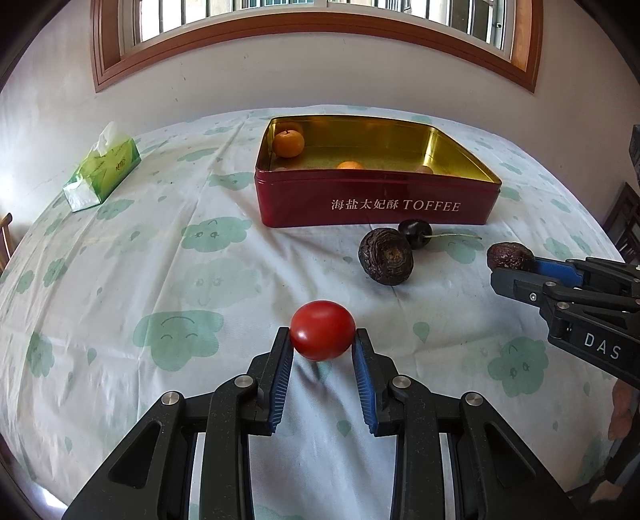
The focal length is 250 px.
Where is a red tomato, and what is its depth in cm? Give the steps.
Pixel: (323, 327)
Opposite edges: (290, 330), (355, 330)
Size in pixels = 355 − 290 = 65 px
True size ≈ 3.0 cm
Depth = focal length × true size ÷ size in pixels = 250 × 3.0 ÷ 65 = 11.5 cm
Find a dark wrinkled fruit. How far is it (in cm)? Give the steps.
Pixel: (385, 255)
Opposite edges: (371, 231), (401, 282)
Size in pixels = √((401 − 371)² + (282 − 231)²) = 59 px
True size ≈ 3.9 cm
Depth = focal length × true size ÷ size in pixels = 250 × 3.9 ÷ 59 = 16.5 cm
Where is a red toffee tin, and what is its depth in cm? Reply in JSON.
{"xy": [416, 174], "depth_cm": 17.0}
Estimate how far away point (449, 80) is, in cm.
50.9
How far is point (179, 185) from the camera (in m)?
0.26
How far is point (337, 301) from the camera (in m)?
0.16
